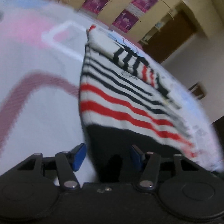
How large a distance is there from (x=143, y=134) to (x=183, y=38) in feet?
12.906

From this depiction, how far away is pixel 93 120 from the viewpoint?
0.170m

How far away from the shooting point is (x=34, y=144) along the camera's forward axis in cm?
10.8

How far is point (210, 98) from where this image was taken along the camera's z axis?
201.3 centimetres

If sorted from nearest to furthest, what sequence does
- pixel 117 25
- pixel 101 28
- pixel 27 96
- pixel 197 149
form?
pixel 27 96, pixel 197 149, pixel 101 28, pixel 117 25

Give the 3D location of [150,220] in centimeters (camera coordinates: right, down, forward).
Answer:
(1.6, 4.2, 3.5)

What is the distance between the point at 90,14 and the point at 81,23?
7.638 feet

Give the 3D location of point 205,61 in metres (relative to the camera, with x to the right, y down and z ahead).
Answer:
(2.247, -1.227, 2.289)

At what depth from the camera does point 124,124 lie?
0.681 feet

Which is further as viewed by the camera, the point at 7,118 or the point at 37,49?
the point at 37,49

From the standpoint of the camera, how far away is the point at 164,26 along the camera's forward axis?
8.499 feet

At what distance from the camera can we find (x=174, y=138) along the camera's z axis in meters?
0.281

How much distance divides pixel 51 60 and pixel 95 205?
218mm

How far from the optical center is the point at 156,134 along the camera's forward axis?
10.05 inches

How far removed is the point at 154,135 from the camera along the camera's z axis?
9.69 inches

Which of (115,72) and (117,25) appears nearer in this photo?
(115,72)

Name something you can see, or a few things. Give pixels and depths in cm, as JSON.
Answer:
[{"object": "brown door", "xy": [167, 44], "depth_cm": 303.5}, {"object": "chair", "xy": [197, 90], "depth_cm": 231.9}, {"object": "striped sweater", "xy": [120, 96], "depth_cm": 25.0}, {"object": "patterned bedspread", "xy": [26, 112], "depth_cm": 12.0}]

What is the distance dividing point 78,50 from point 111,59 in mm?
101
